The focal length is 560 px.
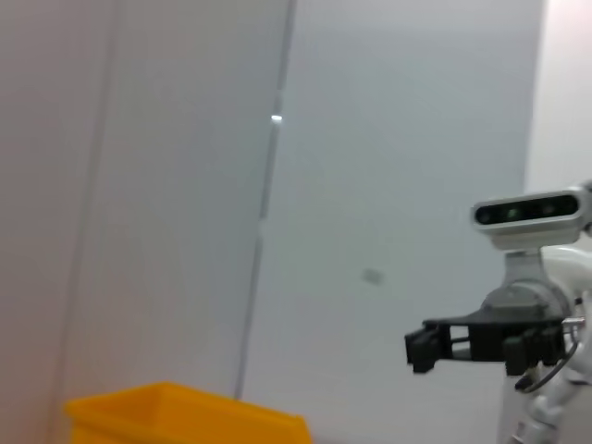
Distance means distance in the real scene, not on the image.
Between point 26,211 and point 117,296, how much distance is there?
0.160 metres

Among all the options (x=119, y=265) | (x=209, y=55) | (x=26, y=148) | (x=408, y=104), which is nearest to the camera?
(x=26, y=148)

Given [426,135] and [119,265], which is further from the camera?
[426,135]

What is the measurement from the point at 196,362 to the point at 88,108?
39.8cm

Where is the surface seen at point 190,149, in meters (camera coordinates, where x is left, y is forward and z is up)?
(0.132, 0.750, 0.100)

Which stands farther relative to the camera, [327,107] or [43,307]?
[327,107]

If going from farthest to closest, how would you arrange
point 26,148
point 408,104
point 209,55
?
point 408,104
point 209,55
point 26,148

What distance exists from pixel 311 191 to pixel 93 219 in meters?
0.425

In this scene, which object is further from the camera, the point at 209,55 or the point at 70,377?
the point at 209,55

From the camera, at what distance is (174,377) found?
0.759m

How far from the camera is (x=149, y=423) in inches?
24.32

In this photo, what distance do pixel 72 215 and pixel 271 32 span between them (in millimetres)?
527

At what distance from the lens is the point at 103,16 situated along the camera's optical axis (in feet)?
1.923

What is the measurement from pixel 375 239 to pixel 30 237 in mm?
530

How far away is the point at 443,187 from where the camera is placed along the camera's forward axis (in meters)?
0.873

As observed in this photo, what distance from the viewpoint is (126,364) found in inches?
25.99

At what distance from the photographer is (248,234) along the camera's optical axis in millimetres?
931

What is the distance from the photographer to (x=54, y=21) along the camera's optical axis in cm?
52.7

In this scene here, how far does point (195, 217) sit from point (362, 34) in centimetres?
43.0

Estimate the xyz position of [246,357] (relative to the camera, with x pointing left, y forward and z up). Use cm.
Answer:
(7.2, 94.5, -22.3)

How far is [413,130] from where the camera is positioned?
2.942 ft

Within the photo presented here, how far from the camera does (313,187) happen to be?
940mm

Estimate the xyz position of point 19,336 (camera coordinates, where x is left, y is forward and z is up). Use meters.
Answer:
(0.244, 0.515, -0.102)
